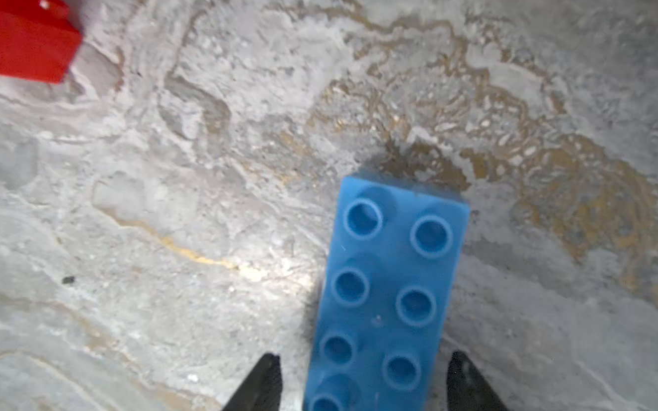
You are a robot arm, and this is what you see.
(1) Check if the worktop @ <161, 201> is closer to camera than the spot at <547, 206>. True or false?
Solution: false
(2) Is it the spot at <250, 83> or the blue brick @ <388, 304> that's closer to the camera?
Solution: blue brick @ <388, 304>
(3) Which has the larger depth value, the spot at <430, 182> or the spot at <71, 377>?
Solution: spot at <71, 377>
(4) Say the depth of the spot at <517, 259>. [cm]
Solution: 9.1
